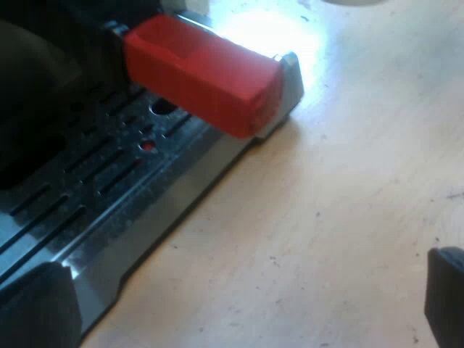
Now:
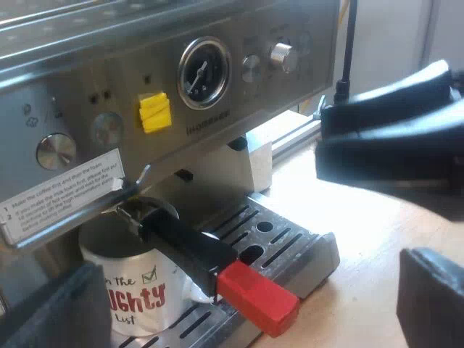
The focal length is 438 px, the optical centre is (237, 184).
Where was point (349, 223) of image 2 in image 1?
[310, 52]
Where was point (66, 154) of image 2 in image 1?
out of view
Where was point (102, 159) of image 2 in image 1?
out of view
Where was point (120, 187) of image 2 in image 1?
out of view
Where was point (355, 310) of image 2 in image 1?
[325, 149]
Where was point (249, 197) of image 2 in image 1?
[179, 15]
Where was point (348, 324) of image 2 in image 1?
[318, 165]
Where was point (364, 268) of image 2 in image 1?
[332, 101]
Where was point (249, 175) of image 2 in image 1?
out of view
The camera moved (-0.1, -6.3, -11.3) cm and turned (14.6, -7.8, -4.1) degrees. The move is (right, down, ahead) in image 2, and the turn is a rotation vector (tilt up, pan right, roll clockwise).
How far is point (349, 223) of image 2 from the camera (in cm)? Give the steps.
In image 1: (310, 52)
Lens distortion: small
With the camera's turn undone = (310, 52) rotated by (-14.6, 7.8, 4.1) degrees = (374, 173)
Shift in y = 173 − 223 = -50 px
Pixels from centre = 173 − 184 = -11 px
Depth = (focal length × move down − pixels from centre × move ahead) / shift = (438 × (-6.3) − (-11) × (-11.3)) / (-50) = (-2759.4 − 124.3) / (-50) = -2883.7 / (-50) = 57.7 cm
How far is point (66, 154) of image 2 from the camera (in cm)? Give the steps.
In image 1: out of view, so can't triangulate
Estimated depth ≈ 22.5 cm
